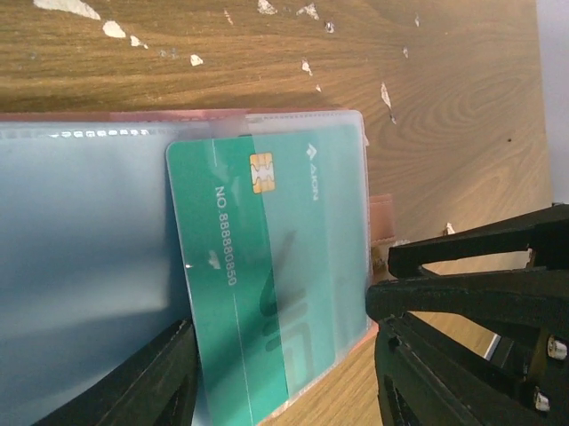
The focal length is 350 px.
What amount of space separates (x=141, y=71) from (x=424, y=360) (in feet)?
0.320

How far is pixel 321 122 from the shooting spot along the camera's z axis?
0.389ft

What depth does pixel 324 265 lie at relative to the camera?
0.122 metres

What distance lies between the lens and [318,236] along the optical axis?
11.8 cm

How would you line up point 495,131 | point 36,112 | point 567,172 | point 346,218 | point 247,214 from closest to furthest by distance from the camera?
point 36,112, point 247,214, point 346,218, point 495,131, point 567,172

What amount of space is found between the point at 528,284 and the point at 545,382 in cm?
3.3

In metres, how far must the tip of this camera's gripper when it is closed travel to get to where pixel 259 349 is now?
0.013

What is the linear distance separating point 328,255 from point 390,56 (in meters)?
0.120

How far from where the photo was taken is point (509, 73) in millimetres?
331

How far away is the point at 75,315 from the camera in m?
0.077

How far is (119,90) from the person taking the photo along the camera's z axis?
0.293 ft

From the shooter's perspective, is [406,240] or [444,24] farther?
[444,24]

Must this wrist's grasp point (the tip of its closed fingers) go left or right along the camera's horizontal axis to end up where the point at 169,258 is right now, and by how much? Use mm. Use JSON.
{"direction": "left", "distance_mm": 30}

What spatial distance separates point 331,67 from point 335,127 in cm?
4.0

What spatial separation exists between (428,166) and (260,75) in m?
0.133

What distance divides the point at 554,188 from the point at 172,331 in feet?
1.895

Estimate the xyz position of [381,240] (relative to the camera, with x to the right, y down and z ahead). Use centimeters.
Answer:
(4.5, 1.1, 16.0)

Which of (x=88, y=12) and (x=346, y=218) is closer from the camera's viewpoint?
(x=88, y=12)

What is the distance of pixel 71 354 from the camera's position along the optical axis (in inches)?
3.05

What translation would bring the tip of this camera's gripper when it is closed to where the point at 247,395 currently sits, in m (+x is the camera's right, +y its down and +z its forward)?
(-0.011, 0.018, 0.007)

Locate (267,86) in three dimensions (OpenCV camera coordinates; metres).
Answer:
(-0.006, -0.046, 0.123)

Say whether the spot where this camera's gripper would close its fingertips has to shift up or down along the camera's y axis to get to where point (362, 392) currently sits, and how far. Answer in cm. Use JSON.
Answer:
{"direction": "down", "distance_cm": 4.9}

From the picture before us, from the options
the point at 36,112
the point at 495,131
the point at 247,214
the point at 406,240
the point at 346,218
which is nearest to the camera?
the point at 36,112

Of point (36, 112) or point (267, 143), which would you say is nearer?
point (36, 112)

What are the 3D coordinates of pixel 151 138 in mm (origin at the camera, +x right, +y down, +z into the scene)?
(-31, -19, 82)

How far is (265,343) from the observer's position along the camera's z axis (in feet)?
0.344

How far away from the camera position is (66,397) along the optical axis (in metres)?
0.078
